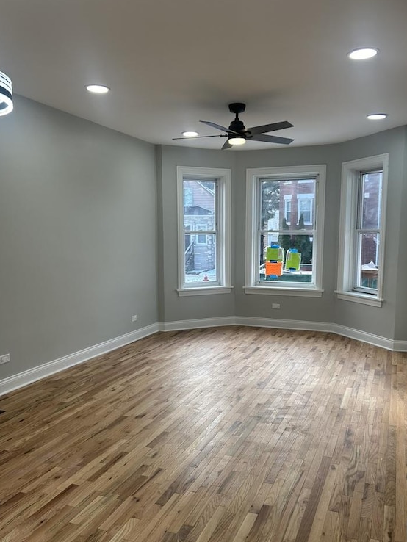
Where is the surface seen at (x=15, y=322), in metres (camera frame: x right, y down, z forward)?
(-1.76, 0.48, 4.21)

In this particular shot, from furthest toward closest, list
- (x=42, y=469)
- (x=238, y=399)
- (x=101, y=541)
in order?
(x=238, y=399)
(x=42, y=469)
(x=101, y=541)

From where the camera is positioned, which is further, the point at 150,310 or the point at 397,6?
the point at 150,310

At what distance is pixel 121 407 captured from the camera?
3.82m

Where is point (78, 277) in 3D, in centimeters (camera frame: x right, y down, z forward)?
(-139, 7, 503)

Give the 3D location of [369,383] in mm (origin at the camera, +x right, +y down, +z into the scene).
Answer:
(1652, 1120, 4389)

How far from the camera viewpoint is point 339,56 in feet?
10.3

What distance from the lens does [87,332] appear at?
17.2 feet

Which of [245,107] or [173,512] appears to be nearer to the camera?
[173,512]

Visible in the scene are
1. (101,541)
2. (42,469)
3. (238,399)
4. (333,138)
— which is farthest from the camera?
(333,138)

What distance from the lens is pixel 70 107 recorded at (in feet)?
14.9

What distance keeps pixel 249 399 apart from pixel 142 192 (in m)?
3.38

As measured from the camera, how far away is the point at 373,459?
9.62ft

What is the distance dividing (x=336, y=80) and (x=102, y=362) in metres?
3.74

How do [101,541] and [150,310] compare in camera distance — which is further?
[150,310]

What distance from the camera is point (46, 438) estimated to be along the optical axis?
327 centimetres

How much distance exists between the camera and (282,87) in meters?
3.81

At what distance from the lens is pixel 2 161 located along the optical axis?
4.00 meters

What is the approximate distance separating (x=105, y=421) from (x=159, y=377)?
1101 mm

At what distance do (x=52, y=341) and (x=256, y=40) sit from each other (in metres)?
3.44

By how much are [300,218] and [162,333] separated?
2.70 metres

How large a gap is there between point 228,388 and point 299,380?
0.77 metres

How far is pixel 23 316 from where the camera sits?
4.30 metres
